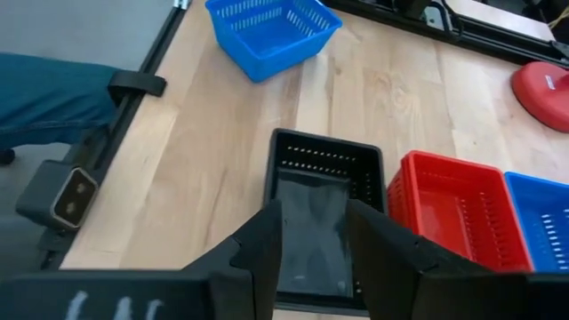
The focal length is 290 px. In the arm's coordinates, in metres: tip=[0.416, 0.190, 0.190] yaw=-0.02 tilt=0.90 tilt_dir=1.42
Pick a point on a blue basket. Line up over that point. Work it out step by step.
Blue basket: at (273, 32)
Going straight down, the gripper lands at: (265, 282)
Error right in the image ≈ -0.004 m
Error up in the image ≈ 0.349 m
Image right, in the arm's axes = (cos(yaw), sin(yaw)) = (cos(-0.02), sin(-0.02)) = (1.000, -0.020)
Image up, in the arm's axes = (-sin(yaw), cos(yaw)) = (0.020, 1.000)
Move = error right * image right + error up * image up = -0.004 * (1.000, -0.020) + 0.349 * (0.020, 1.000) = (0.003, 0.349) m
Goal = tip + move = (0.416, 0.190) + (0.003, 0.349) = (0.419, 0.539) m
Length of the move = sqrt(0.003^2 + 0.349^2) = 0.349 m
Lined up before the move (within 0.02 m)? 0.349 >= 0.02, so no
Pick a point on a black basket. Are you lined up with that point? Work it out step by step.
Black basket: at (324, 170)
Going straight down, the gripper lands at: (265, 282)
Error right in the image ≈ 0.060 m
Error up in the image ≈ 0.114 m
Image right, in the arm's axes = (cos(yaw), sin(yaw)) = (cos(-0.02), sin(-0.02)) = (1.000, -0.020)
Image up, in the arm's axes = (-sin(yaw), cos(yaw)) = (0.020, 1.000)
Move = error right * image right + error up * image up = 0.060 * (1.000, -0.020) + 0.114 * (0.020, 1.000) = (0.062, 0.113) m
Goal = tip + move = (0.416, 0.190) + (0.062, 0.113) = (0.478, 0.303) m
Length of the move = sqrt(0.062^2 + 0.113^2) = 0.129 m
Lined up (within 0.02 m)? 0.129 >= 0.02, so no
